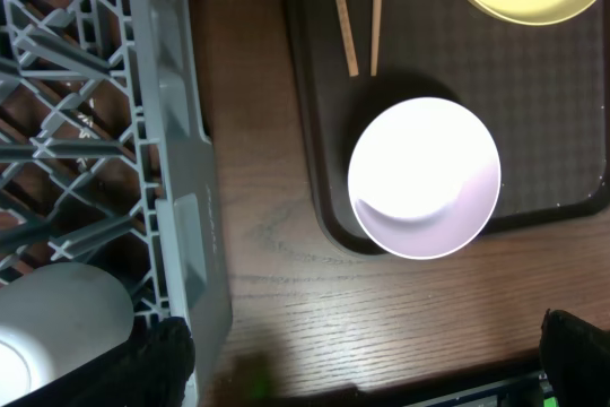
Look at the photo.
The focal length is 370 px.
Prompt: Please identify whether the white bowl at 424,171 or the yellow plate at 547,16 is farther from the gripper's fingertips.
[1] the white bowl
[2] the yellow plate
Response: 2

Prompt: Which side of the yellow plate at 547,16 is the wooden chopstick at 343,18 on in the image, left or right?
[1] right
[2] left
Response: 2

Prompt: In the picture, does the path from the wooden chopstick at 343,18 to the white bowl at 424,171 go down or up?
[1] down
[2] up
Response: 1

